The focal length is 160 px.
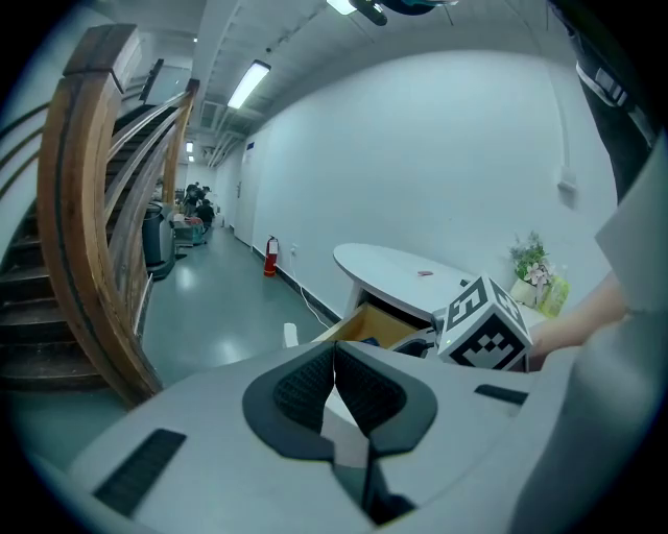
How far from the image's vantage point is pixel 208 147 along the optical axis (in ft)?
11.401

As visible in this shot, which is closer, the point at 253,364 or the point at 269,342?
the point at 253,364

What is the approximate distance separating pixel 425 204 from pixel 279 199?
5.339ft

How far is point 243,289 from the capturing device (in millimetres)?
1513

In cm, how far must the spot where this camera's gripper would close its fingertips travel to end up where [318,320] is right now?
131.7

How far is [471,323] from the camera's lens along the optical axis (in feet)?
0.326

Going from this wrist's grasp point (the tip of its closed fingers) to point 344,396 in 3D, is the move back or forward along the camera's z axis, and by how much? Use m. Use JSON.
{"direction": "back", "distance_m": 0.025}

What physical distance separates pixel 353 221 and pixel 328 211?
0.277m

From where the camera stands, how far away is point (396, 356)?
76 millimetres

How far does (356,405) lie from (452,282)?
1.623ft

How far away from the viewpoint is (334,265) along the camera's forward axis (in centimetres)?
126.1

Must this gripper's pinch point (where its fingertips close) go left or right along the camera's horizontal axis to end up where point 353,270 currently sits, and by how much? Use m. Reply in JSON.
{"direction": "right", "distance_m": 0.034}

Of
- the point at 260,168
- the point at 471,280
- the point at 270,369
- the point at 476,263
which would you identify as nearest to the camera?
the point at 270,369

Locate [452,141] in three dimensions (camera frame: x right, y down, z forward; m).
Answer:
(0.625, -0.641, 0.585)

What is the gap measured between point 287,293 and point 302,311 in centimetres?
32.8

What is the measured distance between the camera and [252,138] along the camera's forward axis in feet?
8.091

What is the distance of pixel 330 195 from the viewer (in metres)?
1.225

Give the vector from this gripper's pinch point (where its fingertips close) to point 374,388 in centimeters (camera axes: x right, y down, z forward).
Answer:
(1.2, 0.7, -4.7)

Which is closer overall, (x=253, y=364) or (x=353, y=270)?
(x=253, y=364)

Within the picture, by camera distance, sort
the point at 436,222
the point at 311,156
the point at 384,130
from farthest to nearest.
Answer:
the point at 311,156 → the point at 384,130 → the point at 436,222

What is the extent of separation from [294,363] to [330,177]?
53.68 inches

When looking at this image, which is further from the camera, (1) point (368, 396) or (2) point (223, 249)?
(2) point (223, 249)

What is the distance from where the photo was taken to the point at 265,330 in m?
1.094

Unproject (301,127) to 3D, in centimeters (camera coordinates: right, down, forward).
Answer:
(-35.9, -152.9, 143.9)

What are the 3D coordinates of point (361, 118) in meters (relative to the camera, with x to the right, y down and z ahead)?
(0.215, -1.093, 0.932)

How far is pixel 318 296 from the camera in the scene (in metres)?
1.435

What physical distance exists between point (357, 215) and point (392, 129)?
2.048ft
